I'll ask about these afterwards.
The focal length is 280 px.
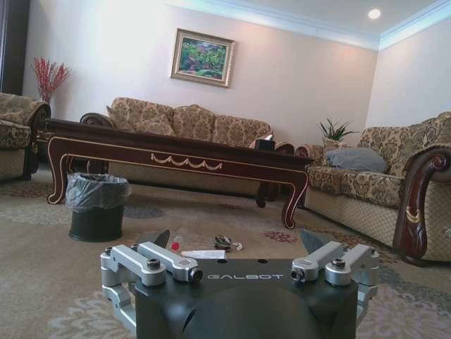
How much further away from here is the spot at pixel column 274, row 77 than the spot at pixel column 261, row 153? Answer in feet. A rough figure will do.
Something like 7 ft.

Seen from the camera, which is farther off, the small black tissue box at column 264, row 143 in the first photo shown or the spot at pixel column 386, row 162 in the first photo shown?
I think the spot at pixel column 386, row 162 in the first photo shown.

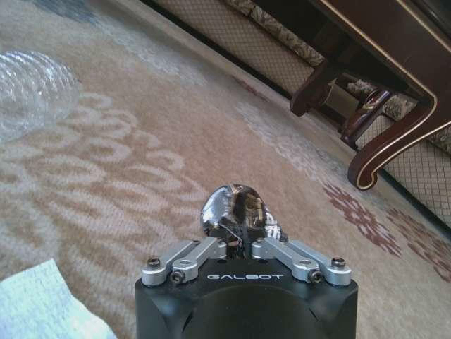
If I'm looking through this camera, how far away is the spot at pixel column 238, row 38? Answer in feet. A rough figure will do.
It's 5 ft away.

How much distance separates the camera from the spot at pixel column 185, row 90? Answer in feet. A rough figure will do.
2 ft from the camera.

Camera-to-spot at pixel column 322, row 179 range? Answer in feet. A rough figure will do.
It's about 2 ft away.

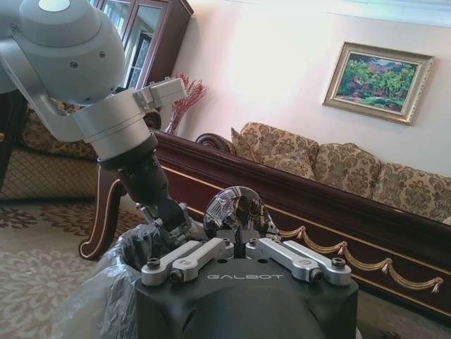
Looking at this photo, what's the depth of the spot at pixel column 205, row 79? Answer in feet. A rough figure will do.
The spot at pixel column 205, row 79 sits about 10 ft away.

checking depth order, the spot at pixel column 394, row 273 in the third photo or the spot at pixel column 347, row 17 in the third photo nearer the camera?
the spot at pixel column 394, row 273 in the third photo

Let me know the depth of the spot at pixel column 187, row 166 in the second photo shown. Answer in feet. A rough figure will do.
It's 1 ft away.

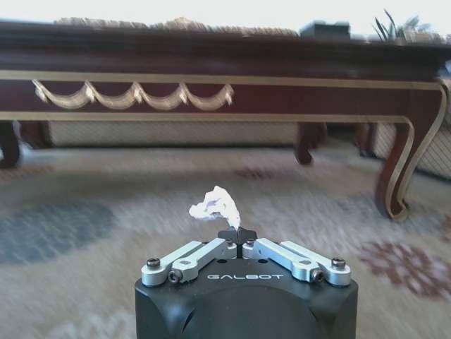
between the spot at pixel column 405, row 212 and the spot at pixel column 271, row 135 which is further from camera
Probably the spot at pixel column 271, row 135.

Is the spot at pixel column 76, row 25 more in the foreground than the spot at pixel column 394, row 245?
yes

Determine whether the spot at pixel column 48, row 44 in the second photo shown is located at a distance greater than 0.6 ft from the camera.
yes

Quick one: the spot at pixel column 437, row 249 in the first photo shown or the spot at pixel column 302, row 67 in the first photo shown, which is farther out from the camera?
Looks like the spot at pixel column 302, row 67 in the first photo shown.

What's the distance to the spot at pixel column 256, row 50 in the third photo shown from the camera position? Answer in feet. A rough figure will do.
Maybe 10 ft.

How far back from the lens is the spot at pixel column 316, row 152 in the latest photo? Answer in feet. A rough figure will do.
I'd estimate 6 ft.

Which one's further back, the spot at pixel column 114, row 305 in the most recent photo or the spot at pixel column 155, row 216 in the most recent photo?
It would be the spot at pixel column 155, row 216 in the most recent photo.

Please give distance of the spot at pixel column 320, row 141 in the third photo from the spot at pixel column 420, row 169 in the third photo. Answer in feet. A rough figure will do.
Straight line: 3 ft.

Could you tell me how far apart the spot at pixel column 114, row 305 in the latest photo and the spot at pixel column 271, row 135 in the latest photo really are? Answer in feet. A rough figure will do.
roughly 5 ft

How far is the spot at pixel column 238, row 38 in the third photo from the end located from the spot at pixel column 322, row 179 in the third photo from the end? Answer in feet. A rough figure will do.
Straight line: 4 ft.

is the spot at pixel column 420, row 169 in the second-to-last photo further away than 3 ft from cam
yes

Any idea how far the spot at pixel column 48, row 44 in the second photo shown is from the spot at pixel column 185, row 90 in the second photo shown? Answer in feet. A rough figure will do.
Straight line: 1 ft.

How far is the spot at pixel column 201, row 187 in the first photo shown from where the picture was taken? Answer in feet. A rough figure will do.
I'd say 10 ft.

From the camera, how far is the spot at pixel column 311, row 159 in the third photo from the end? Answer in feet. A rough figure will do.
Approximately 3 ft.

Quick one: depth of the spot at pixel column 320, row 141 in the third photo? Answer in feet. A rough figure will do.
About 9 ft from the camera.

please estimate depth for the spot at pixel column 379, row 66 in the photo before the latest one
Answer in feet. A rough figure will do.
Approximately 9 ft.

